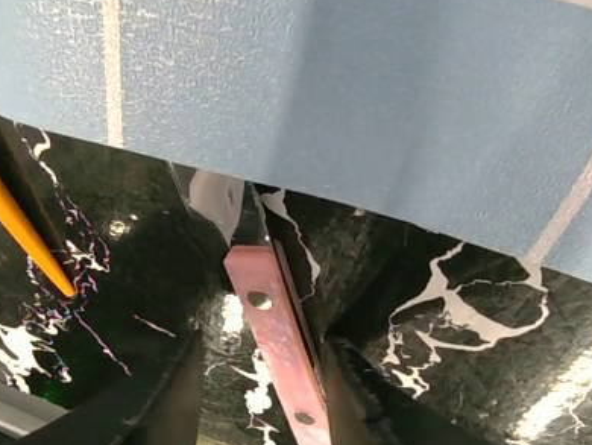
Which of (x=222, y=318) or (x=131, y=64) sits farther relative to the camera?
(x=222, y=318)

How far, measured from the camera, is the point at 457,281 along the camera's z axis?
122 mm

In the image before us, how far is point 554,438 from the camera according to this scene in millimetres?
144

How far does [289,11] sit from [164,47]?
2.4 centimetres

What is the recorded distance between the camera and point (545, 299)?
0.12 metres

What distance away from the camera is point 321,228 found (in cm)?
12.5

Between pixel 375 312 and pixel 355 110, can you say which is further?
pixel 375 312

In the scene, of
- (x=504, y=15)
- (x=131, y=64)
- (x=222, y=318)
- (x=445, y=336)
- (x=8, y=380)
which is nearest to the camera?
(x=504, y=15)

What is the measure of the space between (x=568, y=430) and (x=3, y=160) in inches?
5.97

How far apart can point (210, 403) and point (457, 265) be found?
0.10 metres

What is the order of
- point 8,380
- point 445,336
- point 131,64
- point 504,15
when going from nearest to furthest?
point 504,15 < point 131,64 < point 445,336 < point 8,380

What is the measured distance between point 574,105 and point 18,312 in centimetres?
17.0

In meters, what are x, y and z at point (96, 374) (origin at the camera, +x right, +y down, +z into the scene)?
(-0.069, 0.053, 0.198)

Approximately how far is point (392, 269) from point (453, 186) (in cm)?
2.6

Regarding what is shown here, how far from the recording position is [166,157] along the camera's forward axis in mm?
120

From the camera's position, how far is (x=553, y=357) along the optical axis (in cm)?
12.7

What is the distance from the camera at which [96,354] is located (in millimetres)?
190

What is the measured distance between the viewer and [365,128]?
105 mm

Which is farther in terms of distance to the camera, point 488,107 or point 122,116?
point 122,116

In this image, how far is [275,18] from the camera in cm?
9.7

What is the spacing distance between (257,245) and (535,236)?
57 millimetres

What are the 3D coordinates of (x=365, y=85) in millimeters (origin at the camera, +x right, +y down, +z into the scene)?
(11, -22, 100)

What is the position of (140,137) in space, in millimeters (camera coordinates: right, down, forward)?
(-31, -17, 118)
